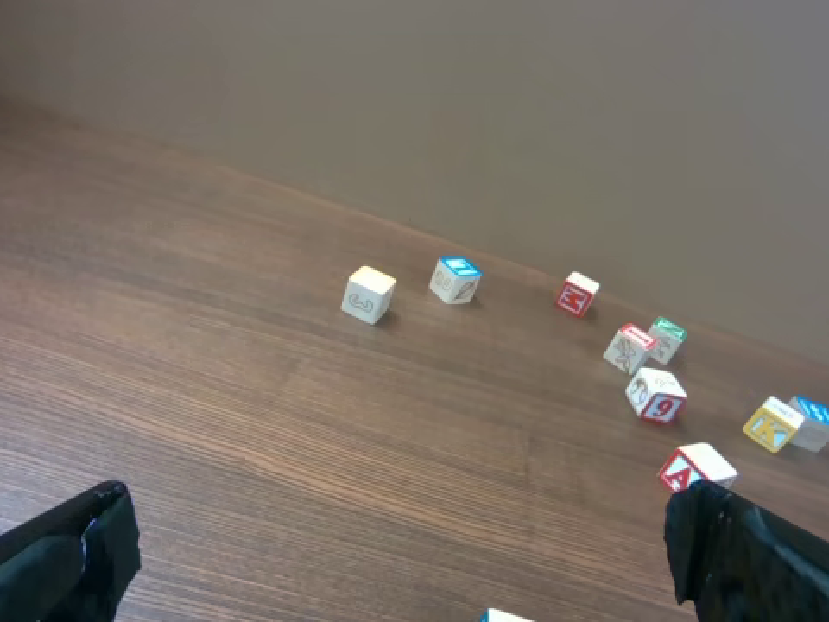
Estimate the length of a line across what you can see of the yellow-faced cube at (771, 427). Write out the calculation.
True size: about 3.9 cm
Edges: (760, 444), (787, 404)
Apparent size = sqrt((787 - 760)^2 + (444 - 404)^2) = 48 px
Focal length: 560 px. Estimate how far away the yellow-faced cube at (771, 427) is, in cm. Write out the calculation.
Depth = focal length * true size / apparent size = 560 * 3.9 / 48 = 45.5 cm
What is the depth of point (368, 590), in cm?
25.5
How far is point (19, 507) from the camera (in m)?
0.239
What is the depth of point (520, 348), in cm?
47.6
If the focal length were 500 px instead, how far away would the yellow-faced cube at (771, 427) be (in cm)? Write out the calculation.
Depth = focal length * true size / apparent size = 500 * 3.9 / 48 = 40.6 cm
